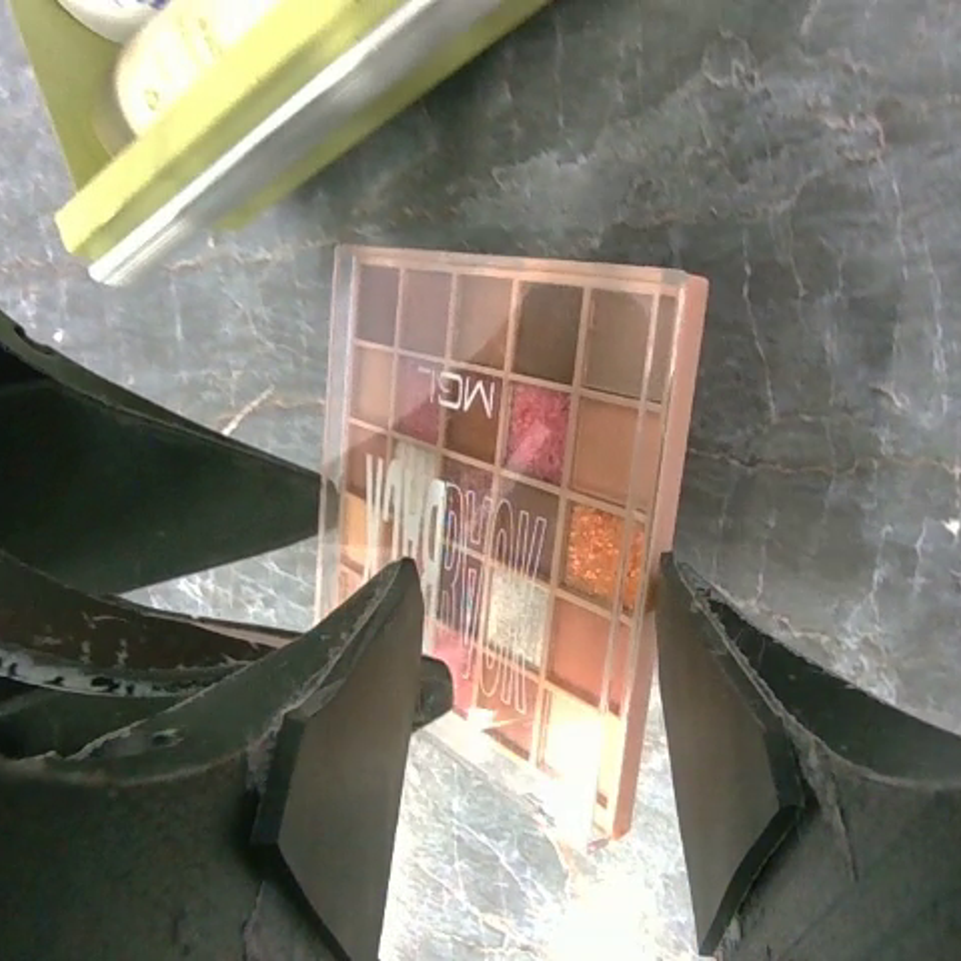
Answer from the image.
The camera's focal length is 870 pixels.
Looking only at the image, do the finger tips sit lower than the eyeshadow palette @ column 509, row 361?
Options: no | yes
yes

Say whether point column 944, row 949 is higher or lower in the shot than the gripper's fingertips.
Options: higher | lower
lower

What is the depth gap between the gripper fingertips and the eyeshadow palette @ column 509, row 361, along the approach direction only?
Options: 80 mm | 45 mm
45 mm

